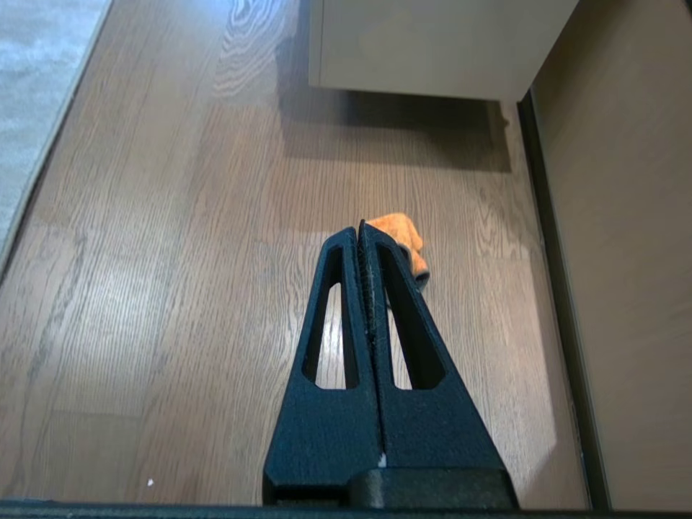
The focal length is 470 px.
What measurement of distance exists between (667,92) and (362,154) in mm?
483

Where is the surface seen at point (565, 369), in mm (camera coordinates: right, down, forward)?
(340, 171, 740)

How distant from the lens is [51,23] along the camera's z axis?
0.97m

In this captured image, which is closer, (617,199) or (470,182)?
(617,199)

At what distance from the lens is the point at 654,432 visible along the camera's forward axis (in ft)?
1.82

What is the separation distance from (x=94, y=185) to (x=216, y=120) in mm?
260

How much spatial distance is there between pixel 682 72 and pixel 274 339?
0.62m

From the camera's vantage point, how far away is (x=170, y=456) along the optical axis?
628 millimetres

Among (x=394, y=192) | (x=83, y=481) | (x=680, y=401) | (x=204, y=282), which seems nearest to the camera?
(x=680, y=401)

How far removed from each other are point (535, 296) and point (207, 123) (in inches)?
26.91

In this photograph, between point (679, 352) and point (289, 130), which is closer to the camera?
point (679, 352)

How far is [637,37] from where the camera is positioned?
0.63 metres

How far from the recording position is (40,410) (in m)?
0.64

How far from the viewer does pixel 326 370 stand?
0.68 m

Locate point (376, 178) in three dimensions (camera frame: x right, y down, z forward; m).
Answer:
(0.054, -0.154, 0.874)

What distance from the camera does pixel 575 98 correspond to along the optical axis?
30.10 inches

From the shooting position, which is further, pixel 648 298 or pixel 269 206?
pixel 269 206

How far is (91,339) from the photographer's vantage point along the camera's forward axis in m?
0.69

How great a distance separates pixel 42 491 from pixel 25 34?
2.996ft

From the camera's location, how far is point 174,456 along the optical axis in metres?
0.63

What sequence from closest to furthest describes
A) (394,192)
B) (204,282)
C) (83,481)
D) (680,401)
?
(680,401), (83,481), (204,282), (394,192)

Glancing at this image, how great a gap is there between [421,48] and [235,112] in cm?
38.5

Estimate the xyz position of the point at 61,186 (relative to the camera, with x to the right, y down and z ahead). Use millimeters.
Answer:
(-513, -133, 801)
